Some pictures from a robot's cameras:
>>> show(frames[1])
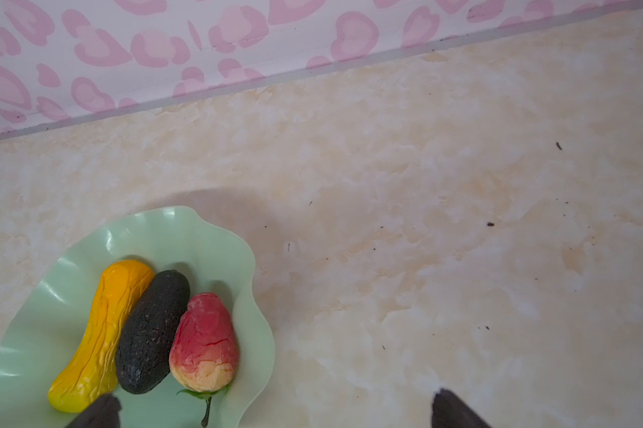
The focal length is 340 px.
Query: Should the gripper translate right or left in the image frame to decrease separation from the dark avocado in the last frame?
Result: left
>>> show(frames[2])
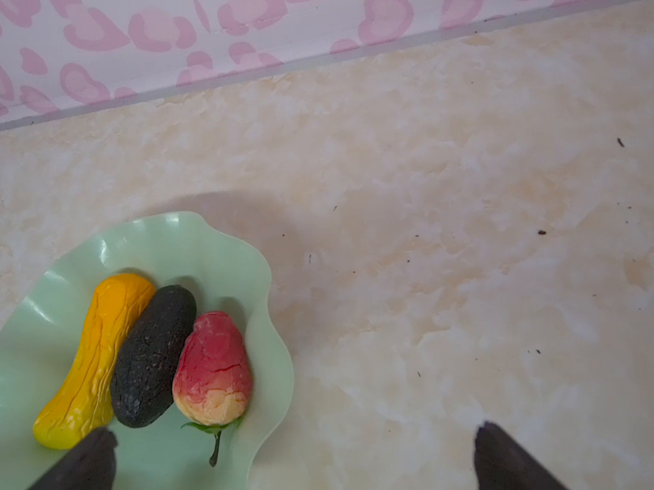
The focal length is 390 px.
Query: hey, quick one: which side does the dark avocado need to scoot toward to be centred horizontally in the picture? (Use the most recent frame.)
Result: right
